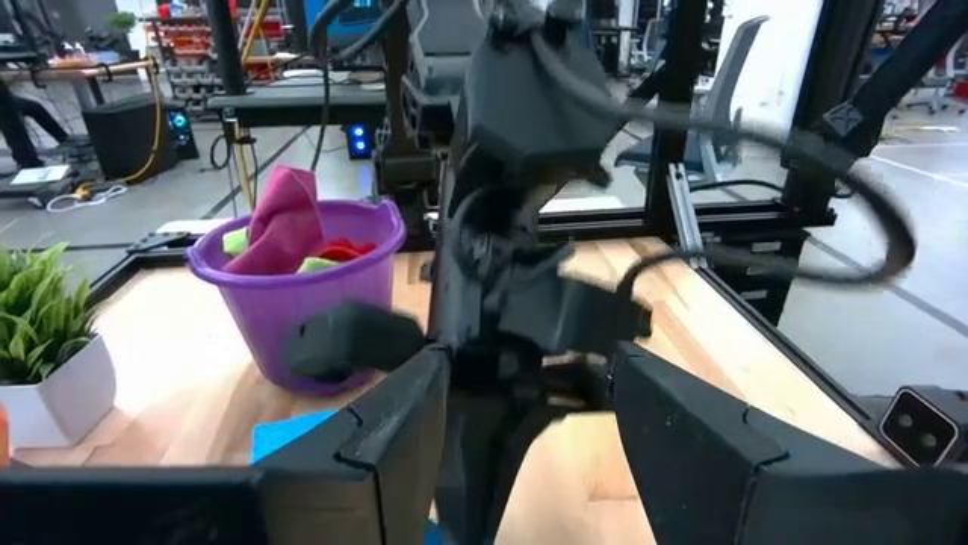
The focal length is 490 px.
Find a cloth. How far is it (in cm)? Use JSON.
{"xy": [283, 226], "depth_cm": 39.2}
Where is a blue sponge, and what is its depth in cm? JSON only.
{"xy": [274, 433], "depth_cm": 36.1}
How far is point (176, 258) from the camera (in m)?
0.66
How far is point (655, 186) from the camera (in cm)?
68.7
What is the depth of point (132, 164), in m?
3.83
